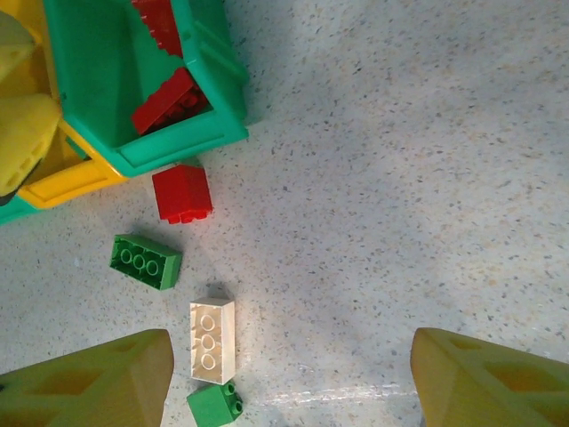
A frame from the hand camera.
> Would the square brick at (181,192) have to shift to the right or to the left to be centred horizontally in the shot? Answer in JSON.
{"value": "right"}
> Tell me which way the oblong brick at (146,261) should move sideways to be centred in the frame. Answer in JSON.
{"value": "right"}
> Answer down or up: on screen, which way is the oblong brick at (146,261) from the square brick at (181,192)? Answer in JSON.
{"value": "down"}
